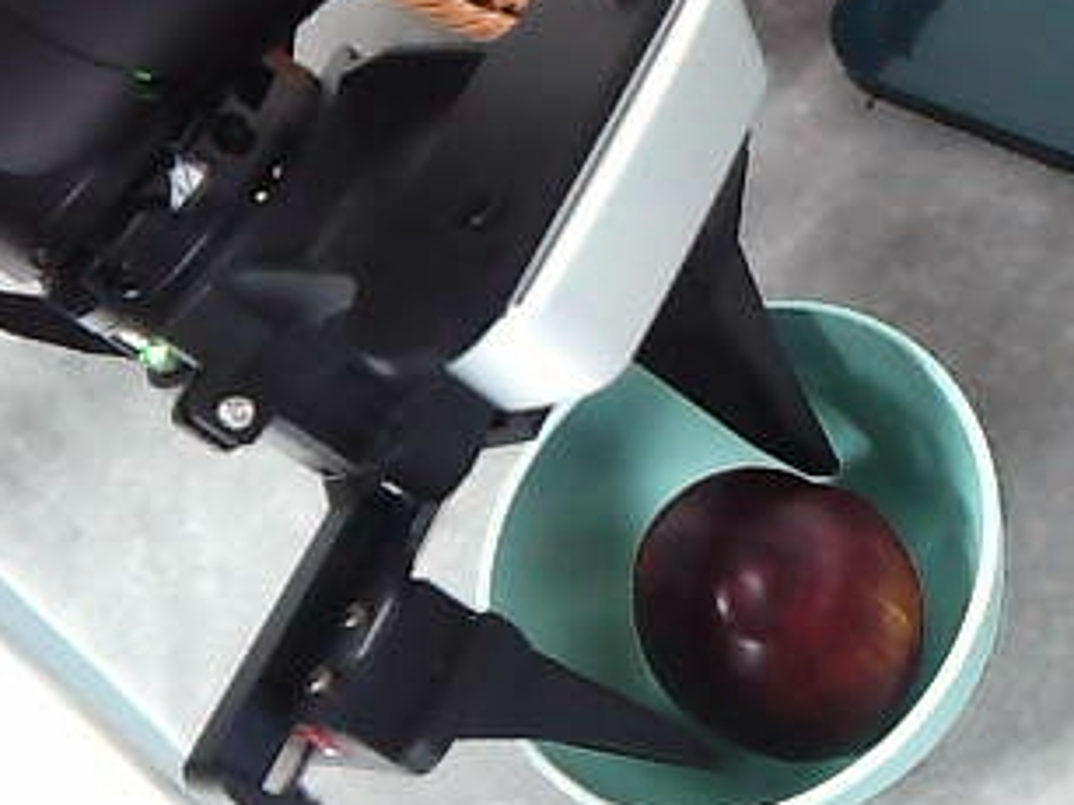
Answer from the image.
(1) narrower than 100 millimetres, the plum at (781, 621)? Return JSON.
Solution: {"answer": true}
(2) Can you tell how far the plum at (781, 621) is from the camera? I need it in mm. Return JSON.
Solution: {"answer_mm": 311}
